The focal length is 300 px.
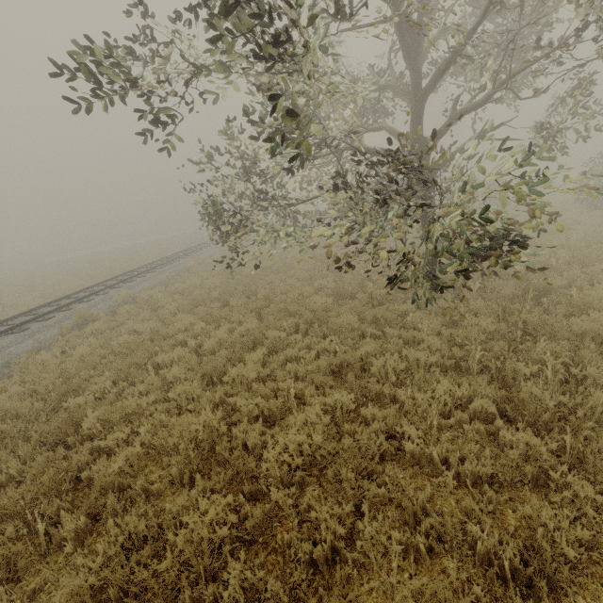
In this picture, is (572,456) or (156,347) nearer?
(572,456)

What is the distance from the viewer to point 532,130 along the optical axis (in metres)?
11.0

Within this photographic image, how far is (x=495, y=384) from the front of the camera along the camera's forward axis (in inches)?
195

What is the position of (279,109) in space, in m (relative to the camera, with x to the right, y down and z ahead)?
(-0.27, -2.34, 3.68)

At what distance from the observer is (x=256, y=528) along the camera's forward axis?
3.41m

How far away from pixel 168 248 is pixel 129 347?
27.7m

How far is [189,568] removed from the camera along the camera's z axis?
312 cm

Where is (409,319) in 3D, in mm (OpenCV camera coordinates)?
(2774, 473, 7754)

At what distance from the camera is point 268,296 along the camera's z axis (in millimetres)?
10773

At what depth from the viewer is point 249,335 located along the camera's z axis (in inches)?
315

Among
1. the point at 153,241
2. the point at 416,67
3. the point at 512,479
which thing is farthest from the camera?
the point at 153,241

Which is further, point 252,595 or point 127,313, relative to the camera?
point 127,313

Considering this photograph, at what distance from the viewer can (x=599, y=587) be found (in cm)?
262

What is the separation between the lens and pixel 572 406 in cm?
424

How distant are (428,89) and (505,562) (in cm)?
978

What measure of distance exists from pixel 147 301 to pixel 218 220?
21.0ft

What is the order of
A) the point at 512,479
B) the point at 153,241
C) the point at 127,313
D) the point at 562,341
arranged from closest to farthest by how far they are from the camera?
the point at 512,479 → the point at 562,341 → the point at 127,313 → the point at 153,241

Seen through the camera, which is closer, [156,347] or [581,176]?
[581,176]

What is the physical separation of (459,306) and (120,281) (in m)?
16.4

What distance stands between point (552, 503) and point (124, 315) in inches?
533

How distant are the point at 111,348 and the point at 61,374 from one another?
160 centimetres

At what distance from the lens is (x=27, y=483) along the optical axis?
4598mm

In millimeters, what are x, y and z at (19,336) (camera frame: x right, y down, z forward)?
(-9630, 1206, 10289)
